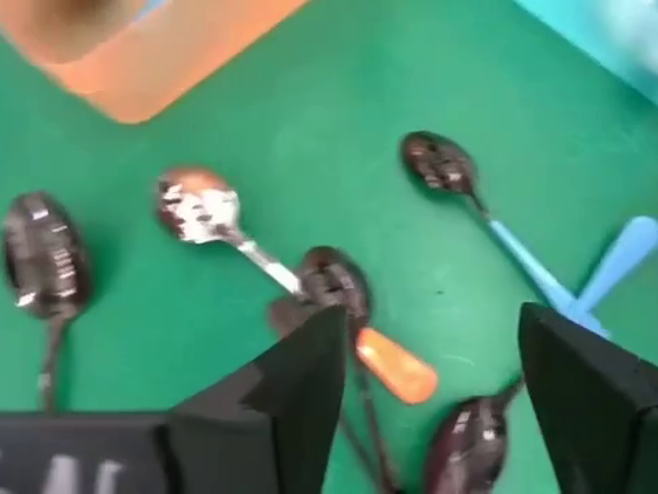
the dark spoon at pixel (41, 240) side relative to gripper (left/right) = left
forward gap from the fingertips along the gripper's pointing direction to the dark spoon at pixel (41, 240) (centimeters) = 11.1
